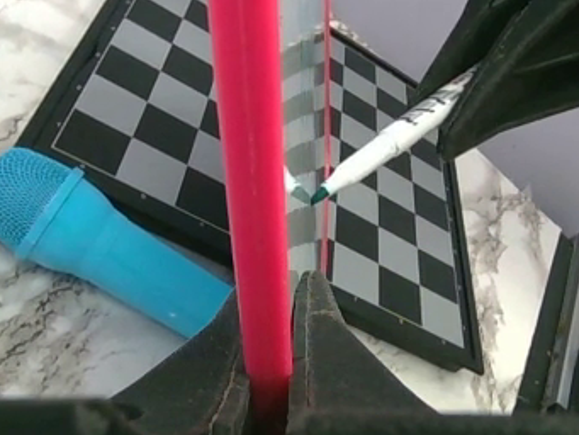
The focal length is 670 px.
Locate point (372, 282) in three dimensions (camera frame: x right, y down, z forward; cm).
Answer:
(5.4, 4.2, 43.0)

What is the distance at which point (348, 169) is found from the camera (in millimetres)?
211

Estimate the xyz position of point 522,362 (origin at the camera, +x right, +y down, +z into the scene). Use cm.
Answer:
(17.9, 11.2, 50.6)

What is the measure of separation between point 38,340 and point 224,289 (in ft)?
0.304

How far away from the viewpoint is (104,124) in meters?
0.383

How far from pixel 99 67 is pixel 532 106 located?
0.890 feet

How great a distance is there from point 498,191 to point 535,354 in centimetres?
19.2

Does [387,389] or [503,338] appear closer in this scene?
[387,389]

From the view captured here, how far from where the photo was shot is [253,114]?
6.7 centimetres

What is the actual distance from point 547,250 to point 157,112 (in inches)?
16.42

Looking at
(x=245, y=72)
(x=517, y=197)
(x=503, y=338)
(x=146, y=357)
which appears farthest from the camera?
(x=517, y=197)

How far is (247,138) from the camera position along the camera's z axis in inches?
2.72

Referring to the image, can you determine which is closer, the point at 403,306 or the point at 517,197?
the point at 403,306

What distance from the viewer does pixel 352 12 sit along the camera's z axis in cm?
73.2

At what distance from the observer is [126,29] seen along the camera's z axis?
447 mm

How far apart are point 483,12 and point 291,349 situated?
0.574ft

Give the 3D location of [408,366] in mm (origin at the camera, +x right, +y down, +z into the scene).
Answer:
(78, 96, 432)

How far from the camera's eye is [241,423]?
0.229 feet

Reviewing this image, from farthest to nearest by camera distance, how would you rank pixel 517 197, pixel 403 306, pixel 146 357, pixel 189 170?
1. pixel 517 197
2. pixel 403 306
3. pixel 189 170
4. pixel 146 357

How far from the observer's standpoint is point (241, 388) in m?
0.084

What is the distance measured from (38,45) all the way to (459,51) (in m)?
0.293

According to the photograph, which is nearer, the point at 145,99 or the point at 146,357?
the point at 146,357

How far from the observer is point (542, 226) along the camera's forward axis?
0.667 meters
